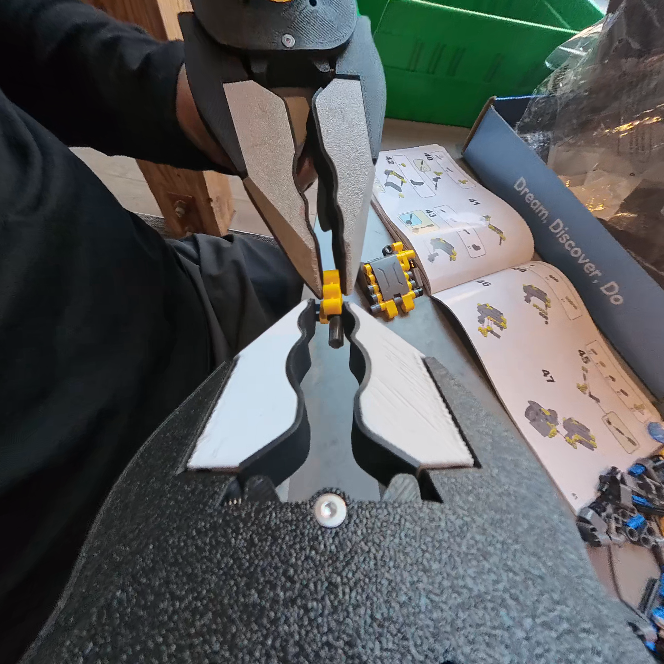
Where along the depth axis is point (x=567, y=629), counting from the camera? 39 millimeters
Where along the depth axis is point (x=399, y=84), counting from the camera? 318 millimeters
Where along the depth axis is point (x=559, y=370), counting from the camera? 230 millimeters
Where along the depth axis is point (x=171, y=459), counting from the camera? 64 millimeters
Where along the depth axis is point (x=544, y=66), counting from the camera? 312 millimeters
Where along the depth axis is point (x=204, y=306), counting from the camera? 286 millimeters
